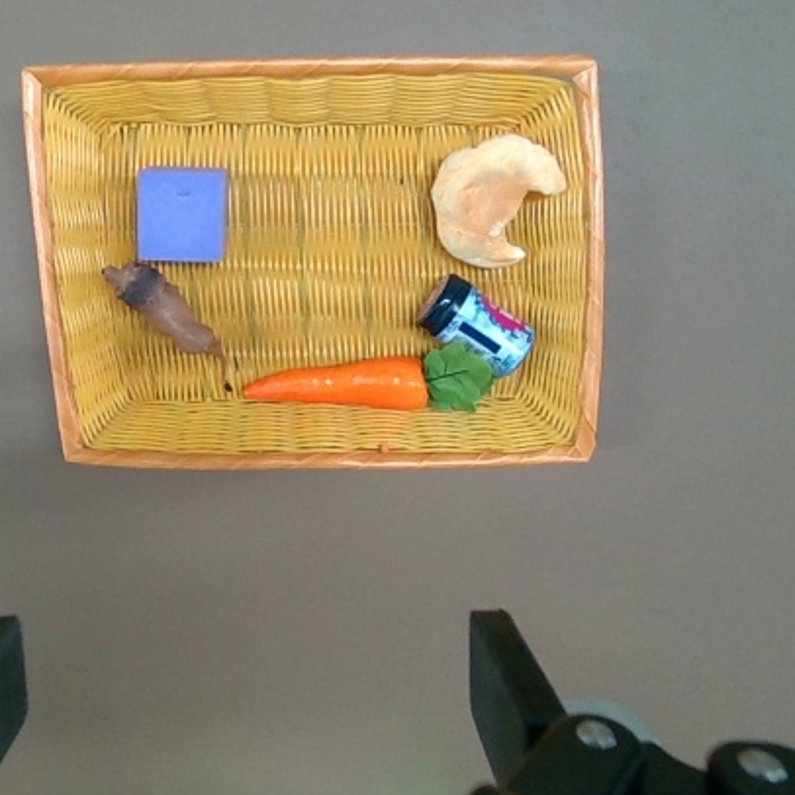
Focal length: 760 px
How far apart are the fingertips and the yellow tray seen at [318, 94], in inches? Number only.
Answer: 17.3
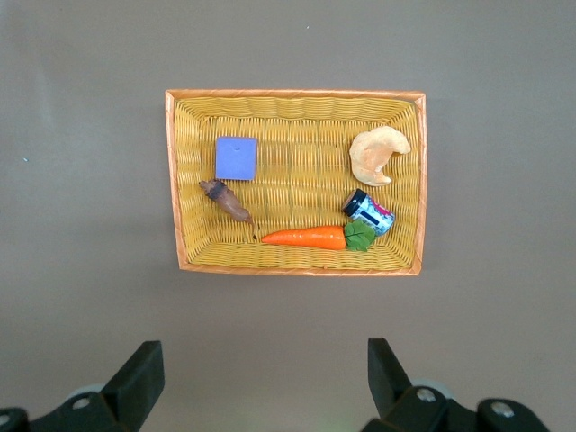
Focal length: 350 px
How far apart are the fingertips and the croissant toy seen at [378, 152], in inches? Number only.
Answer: 17.0
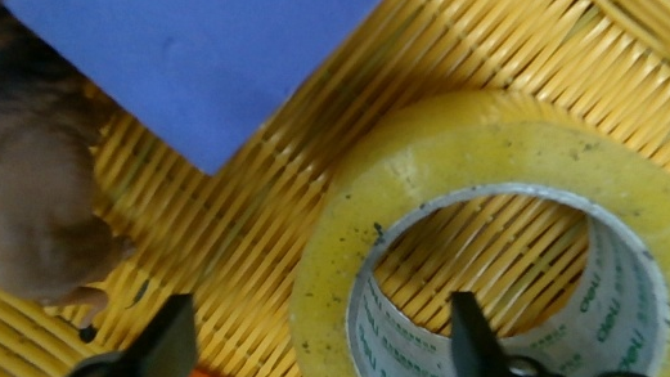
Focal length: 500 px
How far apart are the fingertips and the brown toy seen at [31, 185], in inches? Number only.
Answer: 3.6
